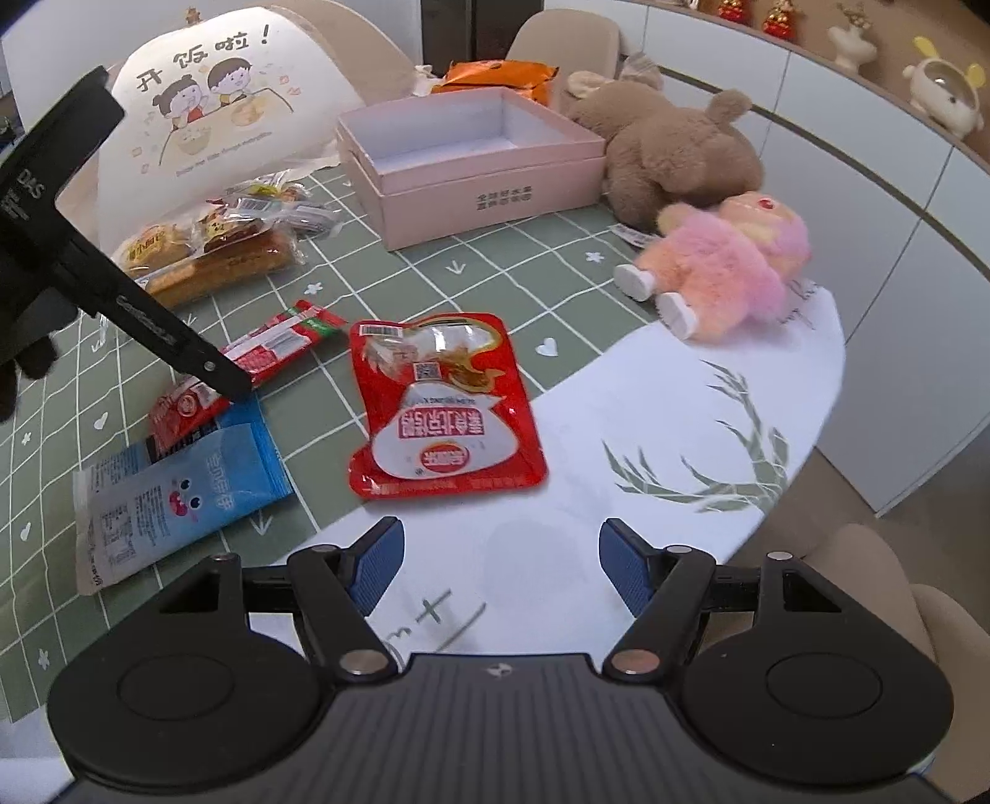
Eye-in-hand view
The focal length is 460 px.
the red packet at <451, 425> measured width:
0.086 m
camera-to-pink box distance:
0.300 m
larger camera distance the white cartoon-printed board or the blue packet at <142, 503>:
The white cartoon-printed board
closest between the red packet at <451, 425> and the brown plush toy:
The red packet
